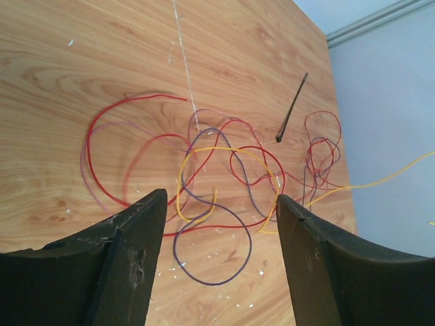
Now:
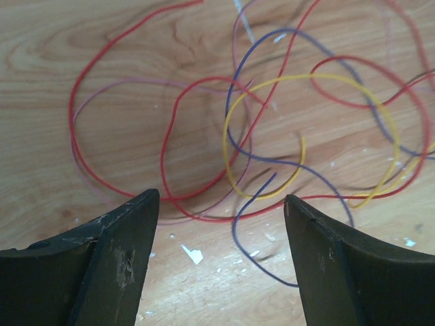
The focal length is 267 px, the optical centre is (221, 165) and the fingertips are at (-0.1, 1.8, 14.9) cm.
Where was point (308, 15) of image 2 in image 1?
[224, 126]
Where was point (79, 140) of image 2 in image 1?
[90, 150]
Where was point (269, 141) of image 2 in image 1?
[199, 188]
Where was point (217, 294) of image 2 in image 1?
[154, 295]
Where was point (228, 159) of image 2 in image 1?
[179, 191]
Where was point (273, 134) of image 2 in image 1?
[202, 185]
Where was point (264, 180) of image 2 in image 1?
[198, 211]
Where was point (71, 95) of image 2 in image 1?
[94, 119]
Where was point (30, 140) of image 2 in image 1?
[53, 139]
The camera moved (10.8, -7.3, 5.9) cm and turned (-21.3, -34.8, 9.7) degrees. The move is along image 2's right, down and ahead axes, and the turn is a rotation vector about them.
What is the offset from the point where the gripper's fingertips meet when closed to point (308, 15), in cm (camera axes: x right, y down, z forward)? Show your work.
Match in image 1: (224, 126)
Lens distortion: small
Without the rotation = (224, 126) rotated by (21.3, 34.8, -9.7) degrees = (408, -32)
Shift in x = 408 − 308 = 100 px
Pixels from centre = 408 − 221 = 187 px
Depth = (focal length × move right − pixels from centre × move ahead) / shift = (267 × 10.8 − 187 × 5.9) / 100 = (2883.6 − 1103.3) / 100 = 1780.3 / 100 = 17.8 cm
Right of the camera ≈ 5.9 cm
Down from the camera ≈ -10.2 cm
From the fingertips = (right, down, depth) − fingertips = (5.9, -10.2, 17.8) − (-0.1, 1.8, 14.9) = (6.0, -12.0, 2.9) cm
Between the fingers? no
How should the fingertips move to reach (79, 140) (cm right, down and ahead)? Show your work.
Match in image 1: (90, 150)
Lens distortion: small
Without the rotation = (90, 150) rotated by (21.3, 34.8, -9.7) degrees = (250, 57)
Shift in x = 250 − 79 = 171 px
Pixels from centre = 250 − 221 = 29 px
Depth = (focal length × move right − pixels from centre × move ahead) / shift = (267 × 10.8 − 29 × 5.9) / 171 = (2883.6 − 171.1) / 171 = 2712.5 / 171 = 15.9 cm
Right of the camera = (x − centre x) × depth / focal length = (79 − 221) × 15.9 / 267 = -8.5 cm
Down from the camera = (y − centre y) × depth / focal length = (140 − 165) × 15.9 / 267 = -1.5 cm
From the fingertips = (right, down, depth) − fingertips = (-8.5, -1.5, 15.9) − (-0.1, 1.8, 14.9) = (-8.4, -3.3, 1.0) cm
Between the fingers? no
